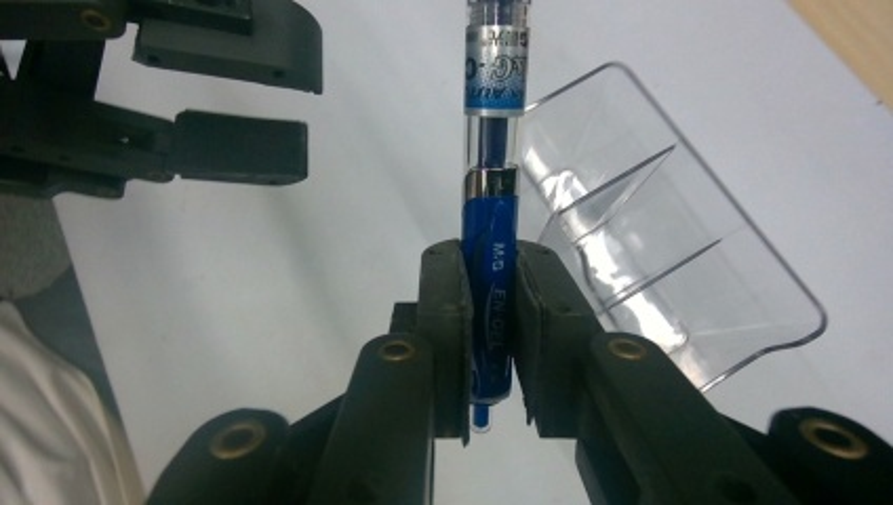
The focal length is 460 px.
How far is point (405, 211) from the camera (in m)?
0.28
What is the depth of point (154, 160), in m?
0.15
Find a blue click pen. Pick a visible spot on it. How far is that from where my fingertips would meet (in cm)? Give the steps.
Where the fingertips would meet: at (481, 286), depth ≈ 11.2 cm
Blue click pen: at (498, 38), depth ≈ 8.4 cm
Forward = object depth - fingertip depth = 8.4 - 11.2 = -2.8 cm
Right of the fingertips ≈ 0.1 cm
Down from the fingertips ≈ -4.8 cm
Distance = sqrt(forward^2 + right^2 + down^2) = sqrt((-2.8)^2 + 0.1^2 + (-4.8)^2) = 5.6 cm
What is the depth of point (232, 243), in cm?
28.4
